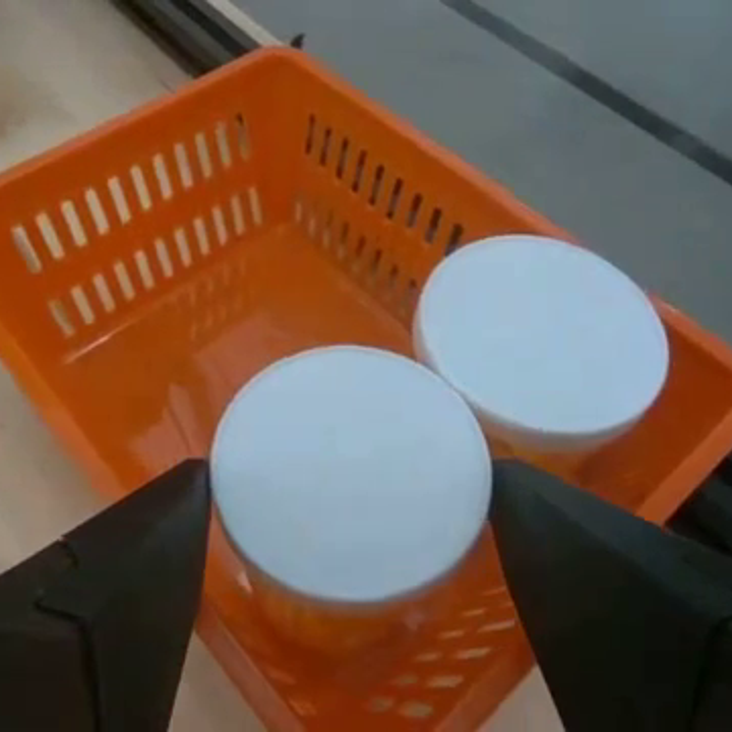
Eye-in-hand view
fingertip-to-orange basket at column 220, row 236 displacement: left: 1 inch, up: 1 inch, forward: 5 inches
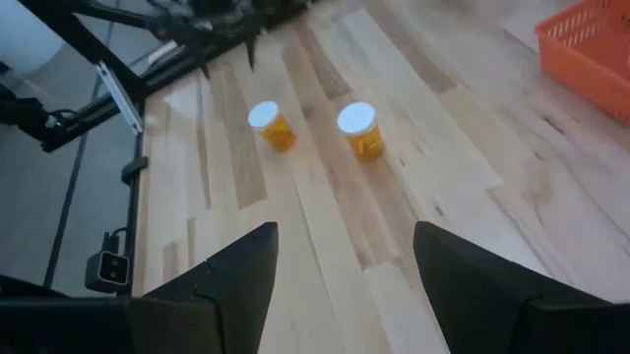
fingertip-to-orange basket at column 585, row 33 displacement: right: 12 inches, up: 3 inches, forward: 12 inches
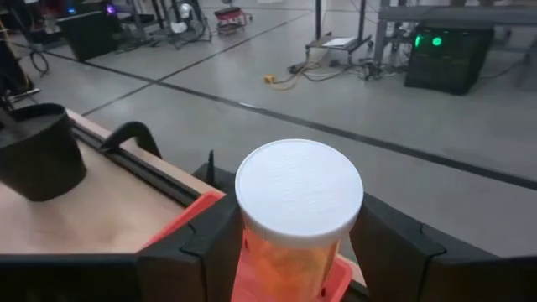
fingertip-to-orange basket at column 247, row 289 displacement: left: 1 inch, down: 6 inches, forward: 3 inches
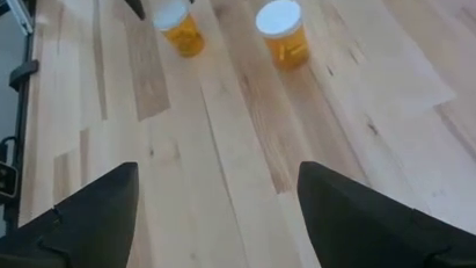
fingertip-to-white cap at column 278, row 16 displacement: right: 3 inches, up: 1 inch, forward: 11 inches
